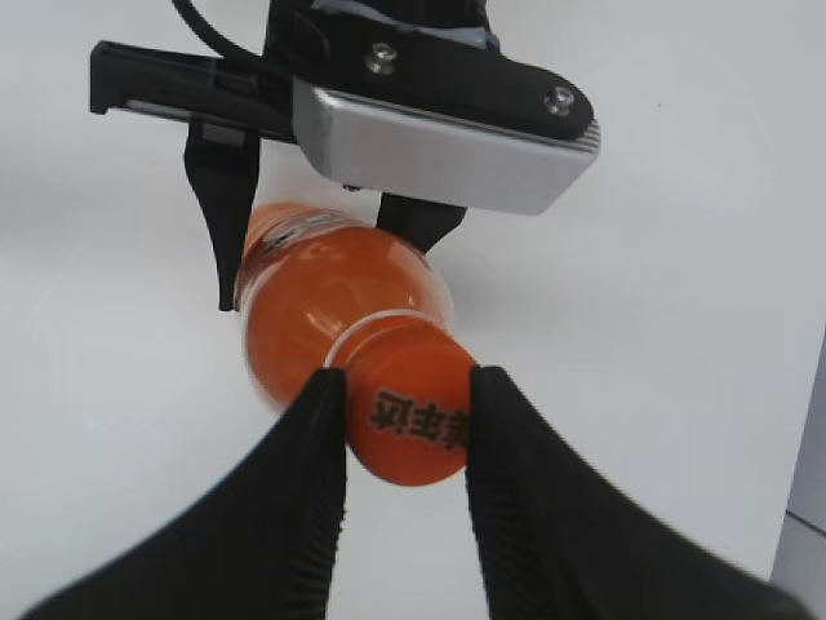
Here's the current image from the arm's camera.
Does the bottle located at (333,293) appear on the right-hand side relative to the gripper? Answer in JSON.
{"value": false}

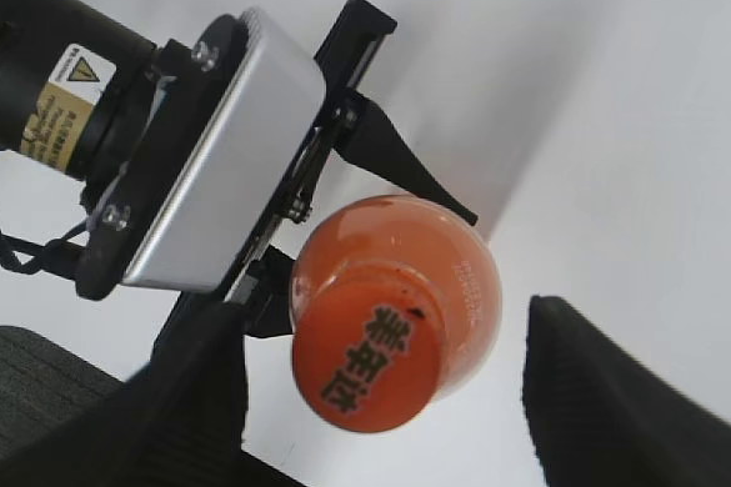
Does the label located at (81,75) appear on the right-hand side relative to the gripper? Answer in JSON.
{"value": false}

